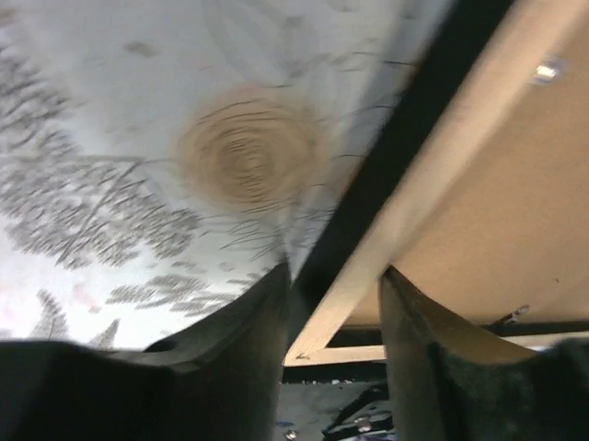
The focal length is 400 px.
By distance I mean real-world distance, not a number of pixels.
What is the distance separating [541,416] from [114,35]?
0.094 metres

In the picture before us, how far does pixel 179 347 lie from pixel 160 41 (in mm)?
61

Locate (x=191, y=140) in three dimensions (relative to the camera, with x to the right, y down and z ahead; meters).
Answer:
(-0.025, -0.020, 0.103)

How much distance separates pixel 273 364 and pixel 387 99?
7.7cm

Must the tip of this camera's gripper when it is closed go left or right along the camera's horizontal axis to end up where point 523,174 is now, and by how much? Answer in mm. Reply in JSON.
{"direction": "right", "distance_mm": 59}

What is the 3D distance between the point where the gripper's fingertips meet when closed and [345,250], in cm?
2.7

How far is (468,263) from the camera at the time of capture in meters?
0.154

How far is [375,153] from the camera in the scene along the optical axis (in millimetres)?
114

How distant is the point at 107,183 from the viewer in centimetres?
10.8

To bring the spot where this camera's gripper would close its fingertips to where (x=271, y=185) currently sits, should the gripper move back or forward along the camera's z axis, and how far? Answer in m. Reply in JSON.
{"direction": "back", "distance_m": 0.029}

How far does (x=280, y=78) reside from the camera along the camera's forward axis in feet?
0.312

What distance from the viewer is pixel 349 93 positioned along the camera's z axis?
10.1cm

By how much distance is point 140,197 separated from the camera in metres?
0.114

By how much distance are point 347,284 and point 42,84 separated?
0.094 metres

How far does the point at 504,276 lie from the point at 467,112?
4.40 inches

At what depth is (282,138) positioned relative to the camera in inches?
4.24

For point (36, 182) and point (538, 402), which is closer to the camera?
point (538, 402)

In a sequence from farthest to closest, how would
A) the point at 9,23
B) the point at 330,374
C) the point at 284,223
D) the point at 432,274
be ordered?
1. the point at 330,374
2. the point at 432,274
3. the point at 284,223
4. the point at 9,23

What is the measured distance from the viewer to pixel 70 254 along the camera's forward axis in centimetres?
12.5

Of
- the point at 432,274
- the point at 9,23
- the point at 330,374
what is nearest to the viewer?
the point at 9,23

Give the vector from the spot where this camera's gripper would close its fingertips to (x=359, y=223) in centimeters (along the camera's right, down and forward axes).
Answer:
(0.4, -1.9, -3.1)

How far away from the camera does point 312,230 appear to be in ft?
0.452

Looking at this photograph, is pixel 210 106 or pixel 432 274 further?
pixel 432 274

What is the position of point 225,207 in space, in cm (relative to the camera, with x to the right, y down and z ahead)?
(-2.0, -0.4, 12.2)

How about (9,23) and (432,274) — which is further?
(432,274)

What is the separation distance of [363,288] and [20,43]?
0.107 meters

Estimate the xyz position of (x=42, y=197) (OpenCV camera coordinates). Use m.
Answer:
(-0.064, -0.006, 0.108)
